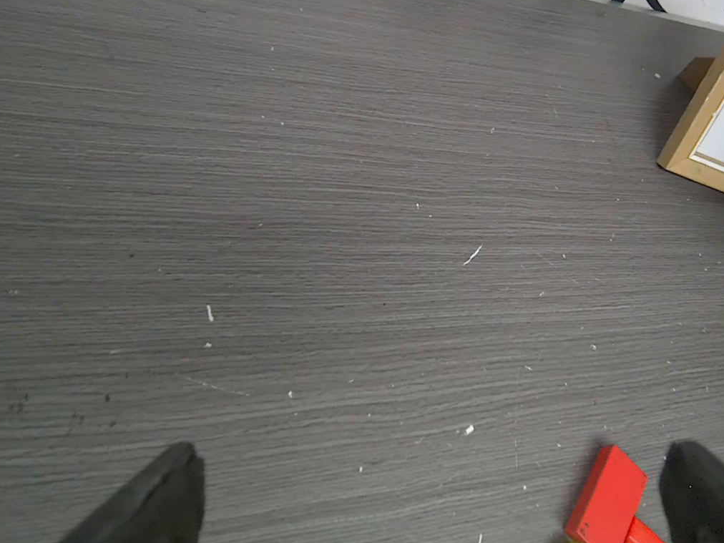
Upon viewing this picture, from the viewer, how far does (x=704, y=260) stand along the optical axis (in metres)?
0.411

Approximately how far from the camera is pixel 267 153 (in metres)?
0.365

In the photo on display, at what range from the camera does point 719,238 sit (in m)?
0.426

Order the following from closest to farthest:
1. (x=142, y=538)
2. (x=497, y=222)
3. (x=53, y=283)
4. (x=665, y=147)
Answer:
(x=142, y=538) < (x=53, y=283) < (x=497, y=222) < (x=665, y=147)

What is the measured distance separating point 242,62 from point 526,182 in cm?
26.1

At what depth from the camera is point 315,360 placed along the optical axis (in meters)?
0.316

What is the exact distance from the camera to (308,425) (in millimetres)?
302

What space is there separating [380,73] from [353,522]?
327 millimetres

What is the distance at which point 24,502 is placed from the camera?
26.8cm

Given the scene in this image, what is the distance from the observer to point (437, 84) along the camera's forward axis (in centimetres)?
43.0

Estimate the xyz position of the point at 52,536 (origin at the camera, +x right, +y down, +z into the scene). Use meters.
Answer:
(-0.142, 0.114, 0.265)

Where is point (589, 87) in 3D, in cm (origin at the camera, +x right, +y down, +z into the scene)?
(24.8, -18.6, 47.3)

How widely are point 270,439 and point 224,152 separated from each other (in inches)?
7.42

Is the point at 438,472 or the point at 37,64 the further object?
the point at 37,64

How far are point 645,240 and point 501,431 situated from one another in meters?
0.222

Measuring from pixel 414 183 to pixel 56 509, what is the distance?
27.8 cm

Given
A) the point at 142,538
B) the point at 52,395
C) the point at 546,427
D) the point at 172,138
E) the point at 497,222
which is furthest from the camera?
the point at 497,222

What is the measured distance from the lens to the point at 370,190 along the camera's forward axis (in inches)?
14.59

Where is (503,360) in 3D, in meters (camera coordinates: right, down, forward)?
(0.102, 0.058, 0.339)

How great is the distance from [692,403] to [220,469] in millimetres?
335

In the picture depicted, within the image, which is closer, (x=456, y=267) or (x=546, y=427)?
(x=546, y=427)

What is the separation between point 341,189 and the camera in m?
0.366

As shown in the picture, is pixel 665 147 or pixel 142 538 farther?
pixel 665 147
